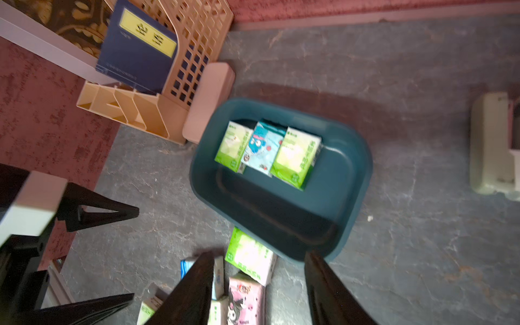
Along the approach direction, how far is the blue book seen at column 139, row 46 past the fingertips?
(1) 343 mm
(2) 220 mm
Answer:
(1)
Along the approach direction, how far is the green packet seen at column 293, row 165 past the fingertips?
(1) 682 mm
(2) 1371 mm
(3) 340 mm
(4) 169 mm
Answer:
(4)
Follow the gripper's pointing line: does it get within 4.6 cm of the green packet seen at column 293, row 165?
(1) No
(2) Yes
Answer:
(1)
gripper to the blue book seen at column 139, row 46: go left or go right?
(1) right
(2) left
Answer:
(2)
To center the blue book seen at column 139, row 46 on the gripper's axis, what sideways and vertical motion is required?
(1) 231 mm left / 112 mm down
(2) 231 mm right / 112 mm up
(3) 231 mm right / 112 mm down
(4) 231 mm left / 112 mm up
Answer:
(4)
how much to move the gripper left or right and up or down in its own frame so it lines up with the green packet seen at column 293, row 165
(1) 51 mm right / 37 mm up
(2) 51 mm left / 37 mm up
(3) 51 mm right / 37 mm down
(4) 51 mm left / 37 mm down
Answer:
(3)
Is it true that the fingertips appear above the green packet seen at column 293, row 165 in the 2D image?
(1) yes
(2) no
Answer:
(2)
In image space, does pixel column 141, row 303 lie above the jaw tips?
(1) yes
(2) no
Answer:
(2)
